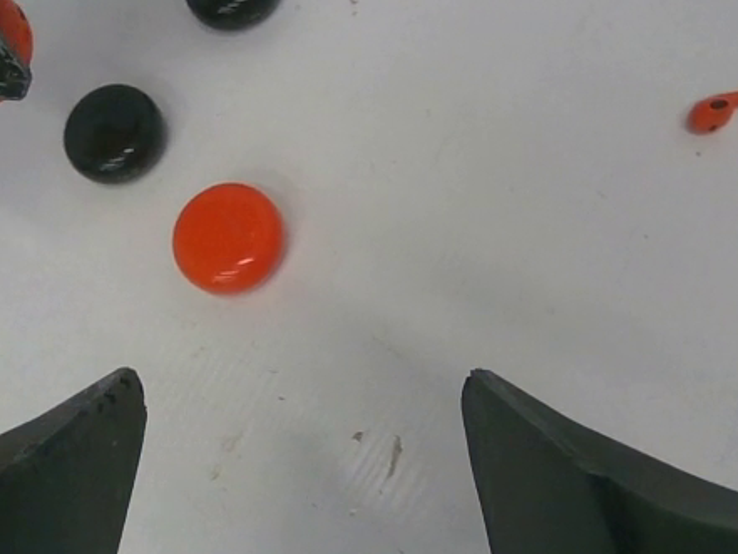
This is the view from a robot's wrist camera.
Prompt: Where along the depth axis is pixel (604, 476), counting from the camera? A rough figure will do. Spell it out.
Response: eighty-eight millimetres

Prompt: Compute the depth of pixel (566, 102) in camera coordinates. A rough figure will do. Spell it out.
Response: two hundred ninety-two millimetres

Prompt: Pixel (206, 91): less than 400 millimetres from camera? Answer yes or no.
Response: yes

Prompt: How far does pixel (504, 64) lie from the point of view of this shot? A rough figure will do. Spell it out.
Response: three hundred two millimetres

Prompt: Give an estimate of the distance between pixel (504, 64) and pixel (521, 71). A rough figure will do. Spell it out.
Response: eight millimetres

Prompt: Give the depth of pixel (474, 452) relative to the camera. A rough figure will do. Spell it out.
Response: one hundred forty-four millimetres

Prompt: Taking 140 millimetres as the threshold, is pixel (521, 71) beyond it from the camera? Answer yes or no.
Response: yes

